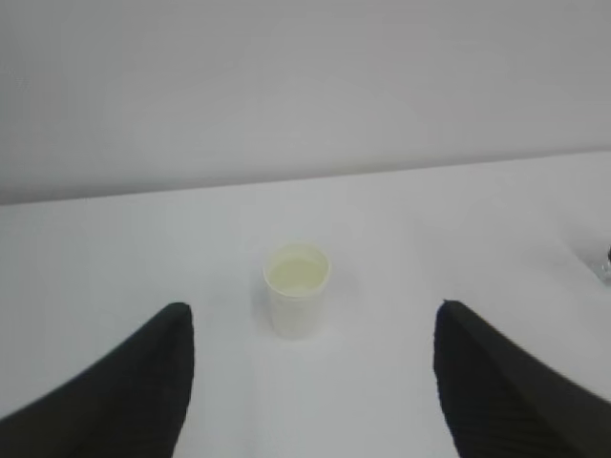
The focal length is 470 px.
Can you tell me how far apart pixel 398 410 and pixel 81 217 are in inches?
19.11

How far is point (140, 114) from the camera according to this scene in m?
0.643

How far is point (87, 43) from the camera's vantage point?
0.562 meters

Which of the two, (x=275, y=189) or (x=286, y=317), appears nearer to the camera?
(x=286, y=317)

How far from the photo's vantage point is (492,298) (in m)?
0.541

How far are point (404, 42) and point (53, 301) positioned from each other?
0.533 metres

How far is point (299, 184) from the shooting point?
2.353 ft

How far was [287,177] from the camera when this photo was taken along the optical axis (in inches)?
30.07

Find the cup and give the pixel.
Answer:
(296,288)

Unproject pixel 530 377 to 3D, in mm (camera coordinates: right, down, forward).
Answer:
(39, 28, 82)

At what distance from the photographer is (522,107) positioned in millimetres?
729

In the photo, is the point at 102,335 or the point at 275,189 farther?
the point at 275,189

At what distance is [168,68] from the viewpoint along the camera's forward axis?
1.966 ft

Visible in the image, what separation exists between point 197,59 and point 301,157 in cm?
22.0

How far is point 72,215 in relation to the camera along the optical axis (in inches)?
25.91

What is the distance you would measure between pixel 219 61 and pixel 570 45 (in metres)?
0.485

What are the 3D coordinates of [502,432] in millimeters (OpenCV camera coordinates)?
(34, 38, 83)

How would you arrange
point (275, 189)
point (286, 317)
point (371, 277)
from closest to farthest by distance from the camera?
point (286, 317)
point (371, 277)
point (275, 189)
